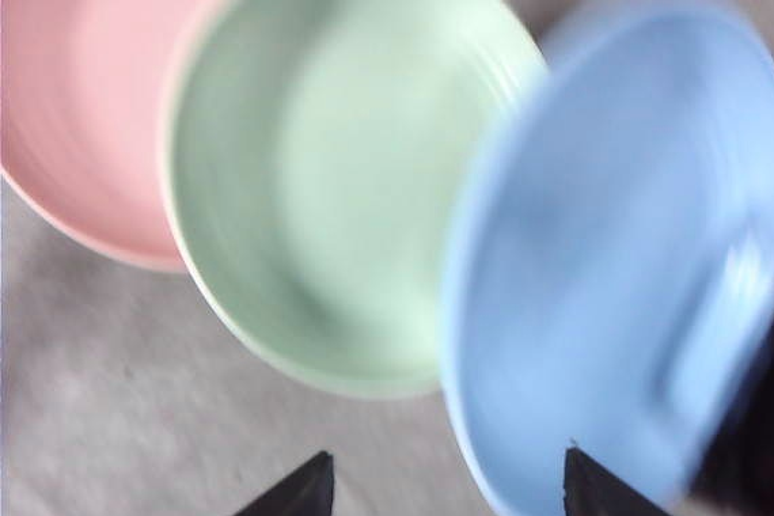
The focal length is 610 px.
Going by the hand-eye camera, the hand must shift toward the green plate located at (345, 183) up.
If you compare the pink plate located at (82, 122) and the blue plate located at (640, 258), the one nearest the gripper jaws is the blue plate.
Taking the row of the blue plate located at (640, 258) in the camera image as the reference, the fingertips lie below it.
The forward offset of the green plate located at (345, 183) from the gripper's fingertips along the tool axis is 199 mm.
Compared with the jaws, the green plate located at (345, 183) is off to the left.
